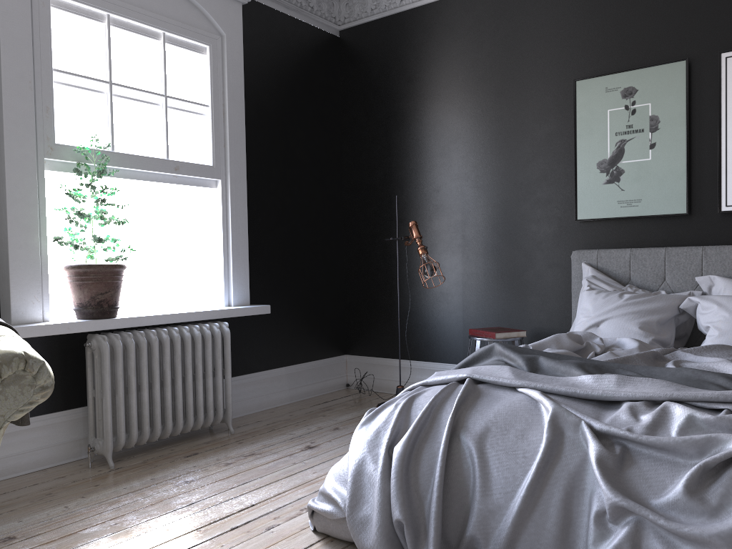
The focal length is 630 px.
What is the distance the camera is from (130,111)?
4314mm

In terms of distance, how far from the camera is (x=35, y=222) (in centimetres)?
376

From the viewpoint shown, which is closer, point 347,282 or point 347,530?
point 347,530

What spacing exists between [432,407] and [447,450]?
0.24m

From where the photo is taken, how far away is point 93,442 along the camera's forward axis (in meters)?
3.95

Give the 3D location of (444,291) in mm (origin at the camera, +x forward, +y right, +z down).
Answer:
(5628, 701, 37)

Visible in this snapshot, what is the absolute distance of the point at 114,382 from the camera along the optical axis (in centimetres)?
399

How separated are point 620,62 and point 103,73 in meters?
3.64

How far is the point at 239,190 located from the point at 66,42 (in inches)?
61.8

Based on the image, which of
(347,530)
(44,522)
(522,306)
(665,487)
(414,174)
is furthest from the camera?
(414,174)

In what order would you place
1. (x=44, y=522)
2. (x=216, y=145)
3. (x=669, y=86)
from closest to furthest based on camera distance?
(x=44, y=522)
(x=669, y=86)
(x=216, y=145)

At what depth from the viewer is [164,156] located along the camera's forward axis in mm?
4532

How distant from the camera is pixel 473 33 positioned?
5364 millimetres

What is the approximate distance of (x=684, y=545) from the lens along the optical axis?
6.22 ft

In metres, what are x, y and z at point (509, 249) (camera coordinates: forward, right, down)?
(5.25, 1.19, -0.31)

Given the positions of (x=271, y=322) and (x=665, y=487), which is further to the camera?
(x=271, y=322)

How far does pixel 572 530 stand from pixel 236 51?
4276 millimetres

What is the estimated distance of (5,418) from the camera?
2.16 meters

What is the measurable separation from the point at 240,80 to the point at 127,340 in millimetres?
2287

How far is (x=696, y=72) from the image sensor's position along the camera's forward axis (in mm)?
4369

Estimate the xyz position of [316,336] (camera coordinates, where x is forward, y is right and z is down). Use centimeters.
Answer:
(598, -47, 46)

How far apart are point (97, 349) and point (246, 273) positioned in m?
1.46

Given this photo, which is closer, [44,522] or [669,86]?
[44,522]
